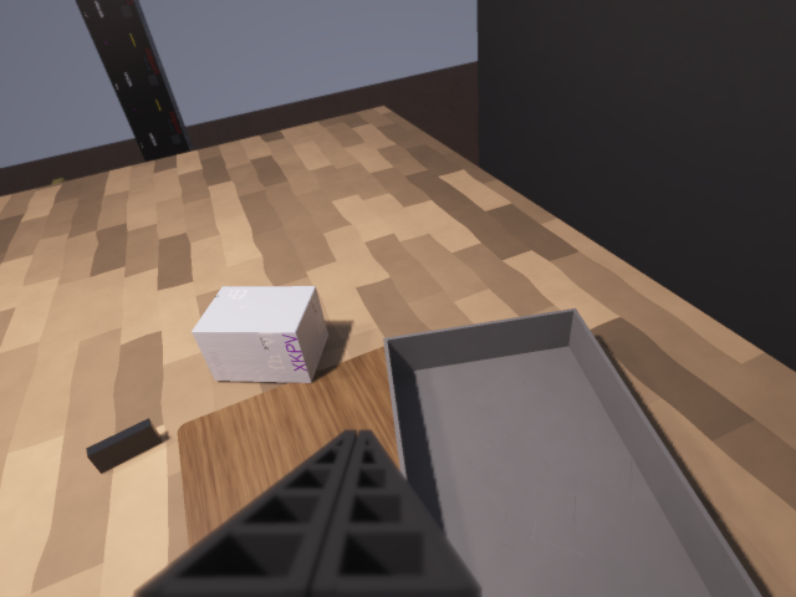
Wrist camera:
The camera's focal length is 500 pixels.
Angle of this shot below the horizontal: 37 deg
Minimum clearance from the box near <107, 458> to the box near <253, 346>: 0.067 metres
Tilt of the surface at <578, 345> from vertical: 0 deg
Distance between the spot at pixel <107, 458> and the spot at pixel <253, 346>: 0.144 metres
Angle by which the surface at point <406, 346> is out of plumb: 0 deg
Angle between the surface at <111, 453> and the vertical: 1 deg
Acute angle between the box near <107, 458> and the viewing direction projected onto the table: 62 deg
